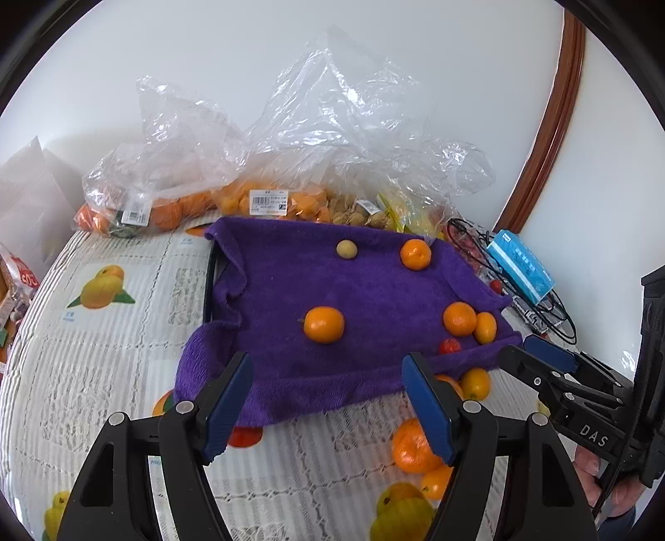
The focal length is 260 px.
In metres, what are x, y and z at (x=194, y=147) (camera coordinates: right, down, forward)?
(-0.135, -0.144, 0.203)

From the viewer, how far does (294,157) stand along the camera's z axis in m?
0.287

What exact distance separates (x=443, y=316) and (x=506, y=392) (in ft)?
0.410

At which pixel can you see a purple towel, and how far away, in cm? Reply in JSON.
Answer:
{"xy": [291, 291], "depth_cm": 25.7}

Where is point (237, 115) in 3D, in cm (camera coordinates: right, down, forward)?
(-15.0, -28.9, 33.2)

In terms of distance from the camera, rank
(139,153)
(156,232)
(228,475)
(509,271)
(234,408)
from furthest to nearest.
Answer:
1. (509,271)
2. (156,232)
3. (139,153)
4. (228,475)
5. (234,408)

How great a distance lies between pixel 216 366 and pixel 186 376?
2.2cm

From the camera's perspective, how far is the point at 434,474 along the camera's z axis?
0.436 ft

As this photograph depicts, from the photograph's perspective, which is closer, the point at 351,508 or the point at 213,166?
the point at 351,508

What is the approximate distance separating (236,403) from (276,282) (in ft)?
0.596

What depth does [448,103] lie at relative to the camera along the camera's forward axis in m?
0.372

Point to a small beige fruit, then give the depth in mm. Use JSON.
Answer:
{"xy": [346, 249], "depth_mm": 316}

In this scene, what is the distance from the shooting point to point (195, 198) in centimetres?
30.7

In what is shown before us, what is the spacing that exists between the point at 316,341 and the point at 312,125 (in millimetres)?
187

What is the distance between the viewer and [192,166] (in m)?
0.211

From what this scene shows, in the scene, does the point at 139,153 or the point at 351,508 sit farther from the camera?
the point at 139,153

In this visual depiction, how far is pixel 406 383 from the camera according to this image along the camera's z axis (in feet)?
0.347

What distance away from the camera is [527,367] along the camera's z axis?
0.122 m

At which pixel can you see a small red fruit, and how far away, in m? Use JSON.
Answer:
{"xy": [450, 346], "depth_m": 0.227}

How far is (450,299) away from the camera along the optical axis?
0.321 m

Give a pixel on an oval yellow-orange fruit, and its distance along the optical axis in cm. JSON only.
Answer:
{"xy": [485, 328], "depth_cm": 26.1}
